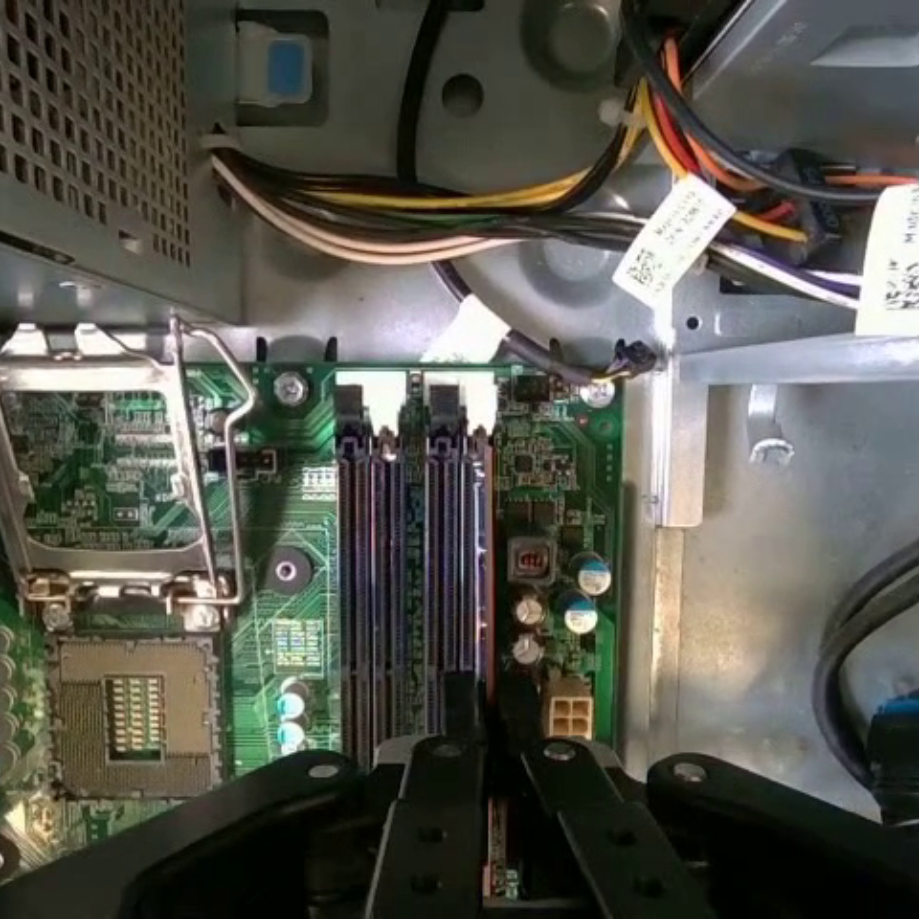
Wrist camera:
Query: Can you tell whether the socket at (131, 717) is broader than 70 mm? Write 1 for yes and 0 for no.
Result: 0
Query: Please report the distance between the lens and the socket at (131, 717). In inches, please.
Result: 7.3
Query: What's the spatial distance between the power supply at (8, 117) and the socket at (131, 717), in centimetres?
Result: 14.7
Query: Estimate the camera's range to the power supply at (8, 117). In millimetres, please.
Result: 81
